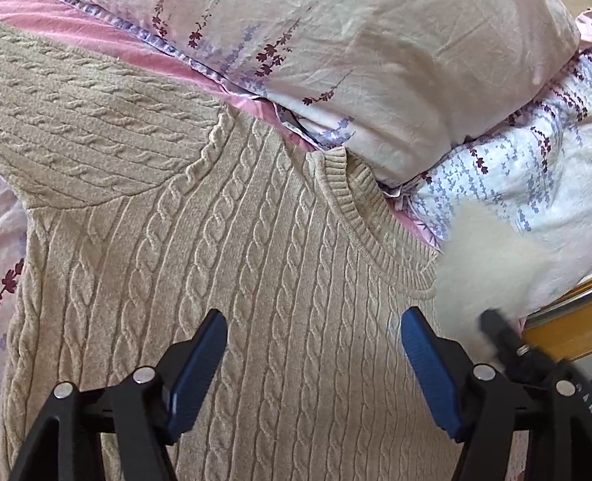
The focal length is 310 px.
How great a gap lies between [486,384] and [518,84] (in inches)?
11.99

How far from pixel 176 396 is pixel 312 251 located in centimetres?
17.0

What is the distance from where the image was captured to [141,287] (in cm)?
13.8

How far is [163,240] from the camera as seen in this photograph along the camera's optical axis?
15.5cm

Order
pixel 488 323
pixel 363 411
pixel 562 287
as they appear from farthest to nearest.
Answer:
pixel 562 287
pixel 363 411
pixel 488 323

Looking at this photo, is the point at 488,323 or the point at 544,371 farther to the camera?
the point at 488,323

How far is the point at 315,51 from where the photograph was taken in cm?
19.9

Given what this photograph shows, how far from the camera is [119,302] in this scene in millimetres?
126

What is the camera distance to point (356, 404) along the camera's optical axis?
18.9 cm

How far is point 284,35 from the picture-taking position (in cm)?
19.0

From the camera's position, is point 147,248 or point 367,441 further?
point 367,441

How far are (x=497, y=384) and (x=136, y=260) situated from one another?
159 mm

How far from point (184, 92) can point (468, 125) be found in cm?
28.0

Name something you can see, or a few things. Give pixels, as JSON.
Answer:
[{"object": "raised sleeve", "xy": [481, 271]}, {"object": "beige cable-knit sweater", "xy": [239, 291]}]

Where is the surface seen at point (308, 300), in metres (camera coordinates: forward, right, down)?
(0.206, 0.008, 0.041)

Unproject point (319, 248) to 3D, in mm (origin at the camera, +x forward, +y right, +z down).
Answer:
(234, 18, 6)

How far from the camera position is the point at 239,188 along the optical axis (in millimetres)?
204

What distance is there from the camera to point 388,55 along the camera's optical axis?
197 millimetres
